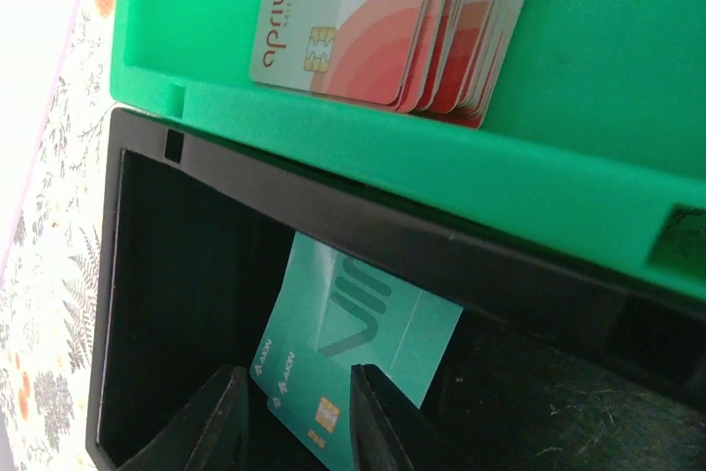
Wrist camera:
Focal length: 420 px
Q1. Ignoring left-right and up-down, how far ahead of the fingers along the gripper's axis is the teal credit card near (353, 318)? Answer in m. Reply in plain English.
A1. Ignoring sideways offset, the teal credit card near (353, 318) is ahead of the fingertips along the tool axis by 0.042 m.

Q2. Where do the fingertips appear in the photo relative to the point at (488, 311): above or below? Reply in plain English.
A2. In the photo, the fingertips are below the point at (488, 311).

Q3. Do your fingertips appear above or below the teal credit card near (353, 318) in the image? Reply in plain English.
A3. The fingertips appear below the teal credit card near (353, 318) in the image.

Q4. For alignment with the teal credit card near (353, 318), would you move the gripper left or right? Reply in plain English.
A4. The teal credit card near (353, 318) is positioned to the gripper's right.

